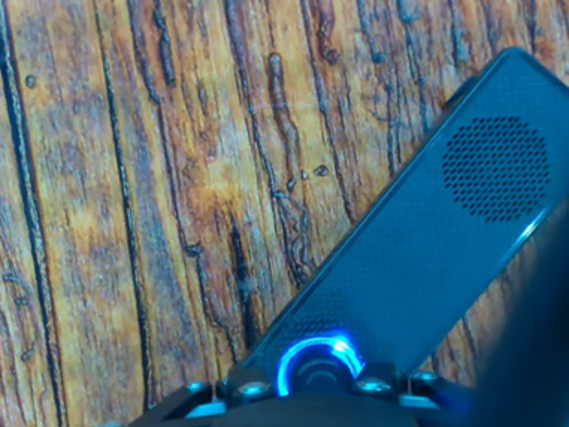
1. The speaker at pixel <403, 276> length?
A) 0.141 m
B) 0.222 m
A)
